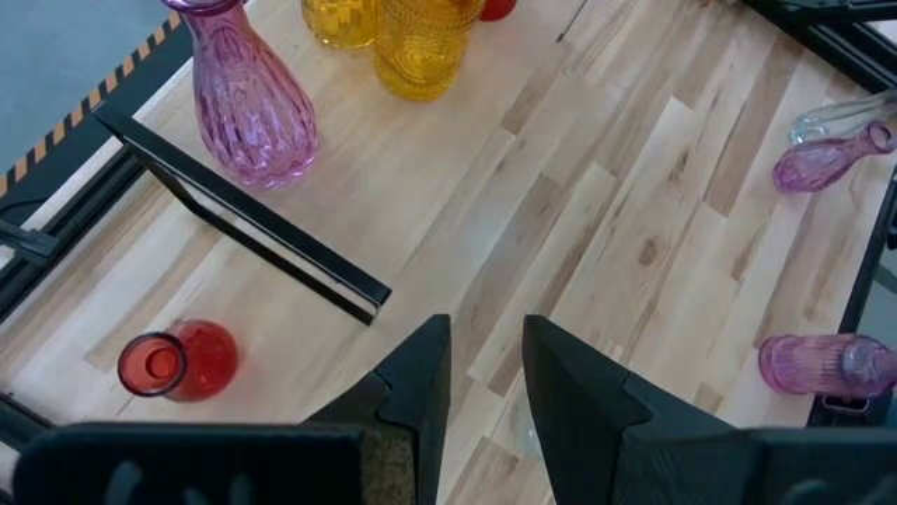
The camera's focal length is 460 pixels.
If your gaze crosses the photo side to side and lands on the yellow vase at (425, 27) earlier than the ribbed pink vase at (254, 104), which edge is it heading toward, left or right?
Left.
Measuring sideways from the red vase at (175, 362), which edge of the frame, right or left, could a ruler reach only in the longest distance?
Right.
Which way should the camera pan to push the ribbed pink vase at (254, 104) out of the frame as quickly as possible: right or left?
Right.
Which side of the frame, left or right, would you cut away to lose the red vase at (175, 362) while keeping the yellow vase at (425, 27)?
Left.
